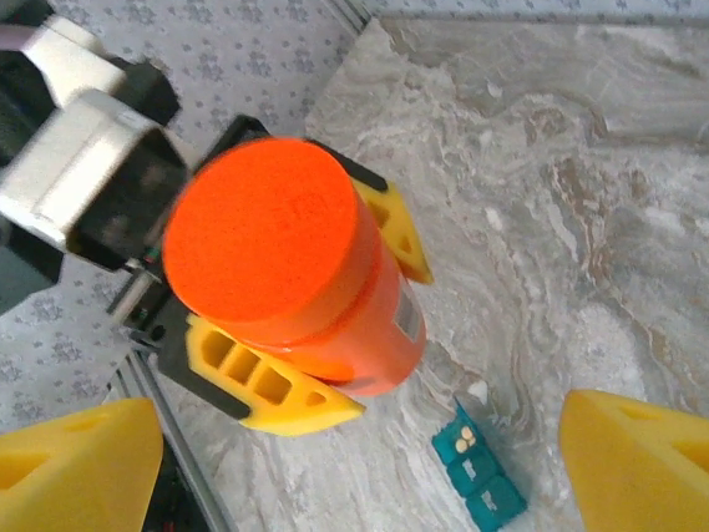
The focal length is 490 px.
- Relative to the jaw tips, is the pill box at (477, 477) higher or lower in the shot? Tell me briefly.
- The pill box at (477, 477) is lower in the shot.
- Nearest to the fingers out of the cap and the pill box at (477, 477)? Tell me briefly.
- The cap is nearest.
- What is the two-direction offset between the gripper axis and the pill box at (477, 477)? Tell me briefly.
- Move the gripper 3.9 inches right and 10.8 inches down.
